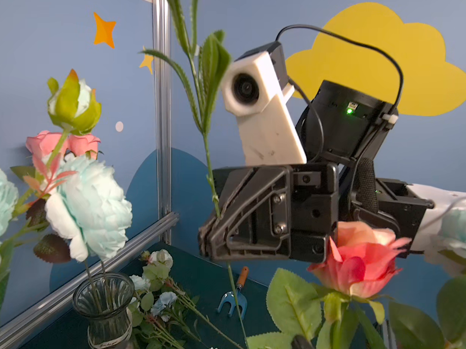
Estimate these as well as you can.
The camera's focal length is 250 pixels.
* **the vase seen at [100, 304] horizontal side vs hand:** left
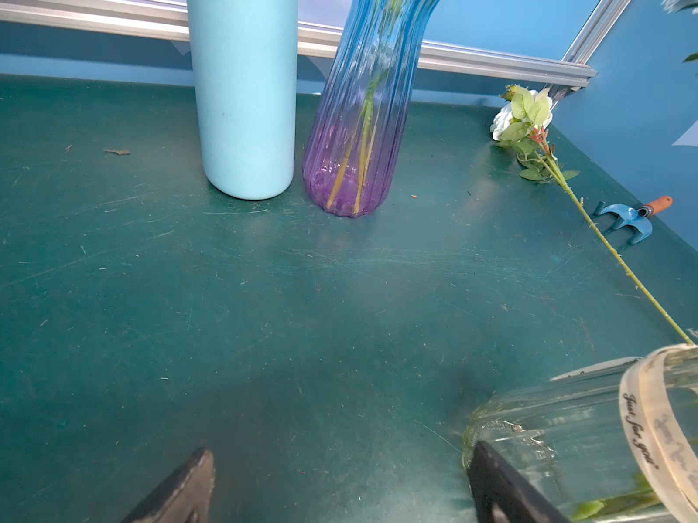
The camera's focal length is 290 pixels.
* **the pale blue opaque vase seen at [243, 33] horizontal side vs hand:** left
